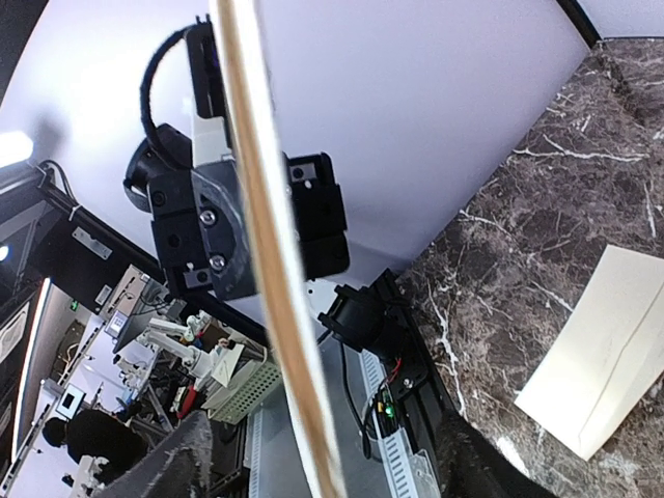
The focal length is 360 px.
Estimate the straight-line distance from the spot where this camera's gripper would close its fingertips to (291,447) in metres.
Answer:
0.63

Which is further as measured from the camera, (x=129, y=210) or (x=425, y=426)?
(x=129, y=210)

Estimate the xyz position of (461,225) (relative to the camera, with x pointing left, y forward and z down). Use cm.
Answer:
(-25.4, 61.8, -4.4)

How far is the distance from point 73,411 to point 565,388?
356.4 cm

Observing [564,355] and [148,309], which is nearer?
[564,355]

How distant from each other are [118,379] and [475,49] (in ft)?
12.96

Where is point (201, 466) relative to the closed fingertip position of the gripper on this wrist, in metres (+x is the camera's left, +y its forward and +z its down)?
(0.031, -0.018, 0.003)

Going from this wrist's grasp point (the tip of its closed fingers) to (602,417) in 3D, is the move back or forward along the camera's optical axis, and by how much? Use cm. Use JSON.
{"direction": "forward", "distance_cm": 14.5}

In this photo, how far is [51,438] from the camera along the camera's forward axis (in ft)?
6.09

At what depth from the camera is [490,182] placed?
0.61 m

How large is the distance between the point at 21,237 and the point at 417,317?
4.35 m

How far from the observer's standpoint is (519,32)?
1.801 ft

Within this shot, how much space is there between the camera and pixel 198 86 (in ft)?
0.51

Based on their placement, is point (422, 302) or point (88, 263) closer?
point (422, 302)

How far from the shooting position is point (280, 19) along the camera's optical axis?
524mm

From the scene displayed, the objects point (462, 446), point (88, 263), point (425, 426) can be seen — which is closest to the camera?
point (462, 446)

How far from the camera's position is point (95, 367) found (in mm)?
3104

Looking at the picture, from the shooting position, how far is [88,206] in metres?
0.63

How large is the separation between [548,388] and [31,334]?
571.6 cm

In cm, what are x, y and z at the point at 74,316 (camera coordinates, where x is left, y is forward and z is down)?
(400.5, 471.7, 108.5)

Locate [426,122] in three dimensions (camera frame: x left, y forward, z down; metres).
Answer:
(-0.195, 0.617, -0.236)

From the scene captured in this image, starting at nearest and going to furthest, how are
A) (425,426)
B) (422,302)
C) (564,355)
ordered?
1. (564,355)
2. (425,426)
3. (422,302)

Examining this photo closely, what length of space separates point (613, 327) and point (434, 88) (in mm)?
501

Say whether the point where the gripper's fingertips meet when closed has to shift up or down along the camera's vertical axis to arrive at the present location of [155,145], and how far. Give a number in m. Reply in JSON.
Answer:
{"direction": "up", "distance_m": 0.123}

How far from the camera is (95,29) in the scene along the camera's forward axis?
485 mm

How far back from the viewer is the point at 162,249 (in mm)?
169

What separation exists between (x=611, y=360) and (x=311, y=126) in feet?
1.87
